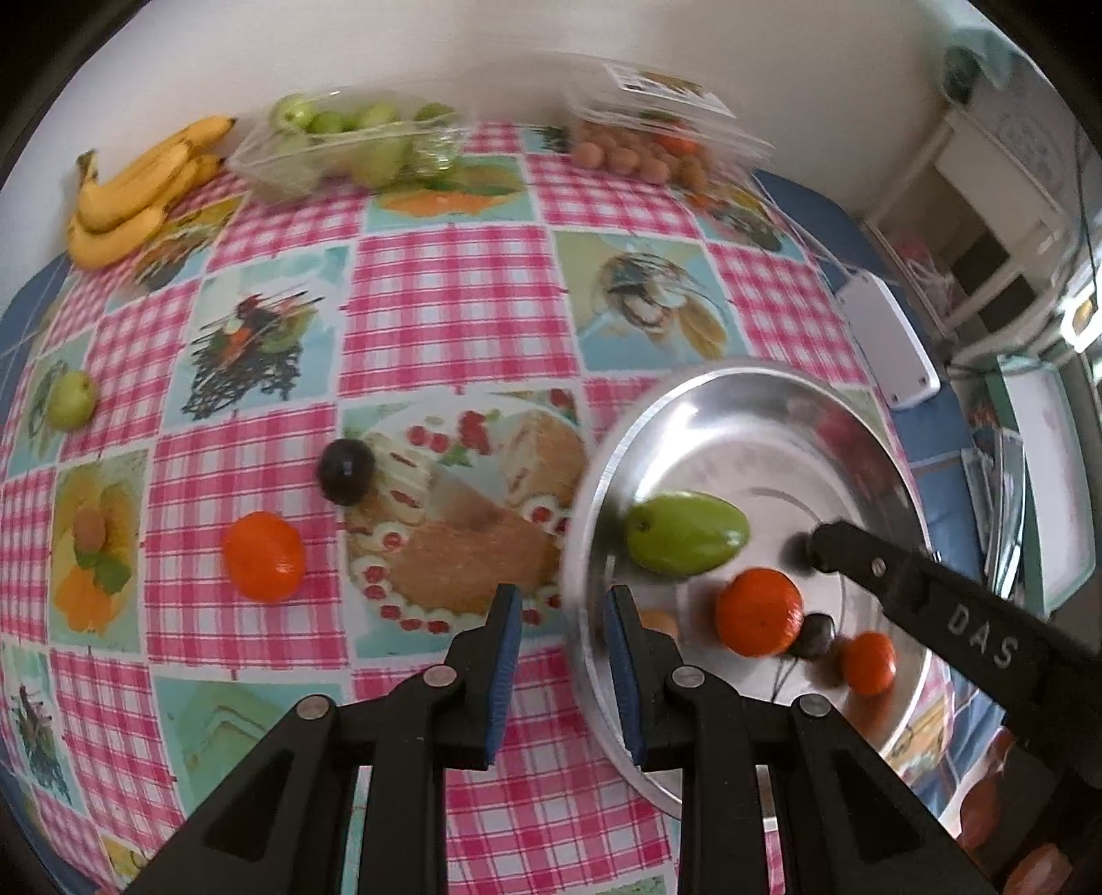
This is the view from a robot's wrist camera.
Any idea how wide the green mango near (x=686, y=534) is?
Answer: 0.035 meters
Need the closer of the round steel tray near (x=724, y=400) and the dark plum near (x=346, y=472) to the camera.
Answer: the dark plum
Find the distance between the green mango near (x=686, y=534) and the camera.
Answer: 0.160 meters
